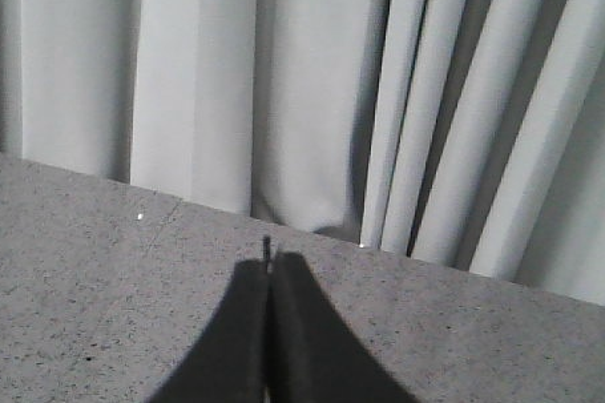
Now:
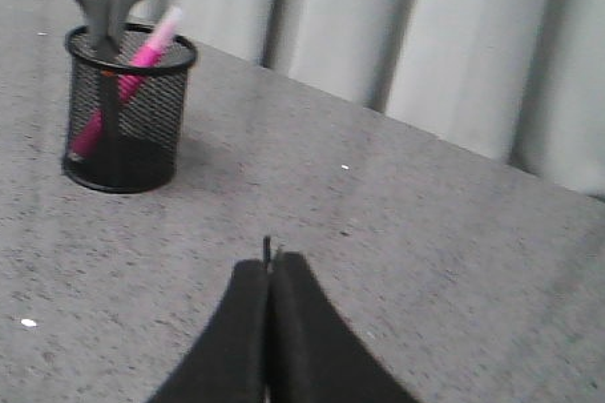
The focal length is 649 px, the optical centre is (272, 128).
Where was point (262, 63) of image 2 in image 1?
out of view
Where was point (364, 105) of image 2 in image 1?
[107, 178]
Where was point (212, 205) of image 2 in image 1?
out of view
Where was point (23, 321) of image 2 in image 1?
out of view
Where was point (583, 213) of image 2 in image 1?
[314, 255]
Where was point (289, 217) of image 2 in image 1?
[27, 354]
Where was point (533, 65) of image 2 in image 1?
[256, 121]
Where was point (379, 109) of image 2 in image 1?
[122, 180]
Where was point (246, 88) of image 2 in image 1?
out of view
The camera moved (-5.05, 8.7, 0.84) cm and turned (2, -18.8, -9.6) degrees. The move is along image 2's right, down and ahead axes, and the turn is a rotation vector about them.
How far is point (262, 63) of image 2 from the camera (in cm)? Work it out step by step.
Same point in image 1: out of view, so can't triangulate
Depth ≈ 73.9 cm
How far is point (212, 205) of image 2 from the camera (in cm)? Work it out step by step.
Same point in image 1: out of view, so can't triangulate
Depth ≈ 45.3 cm
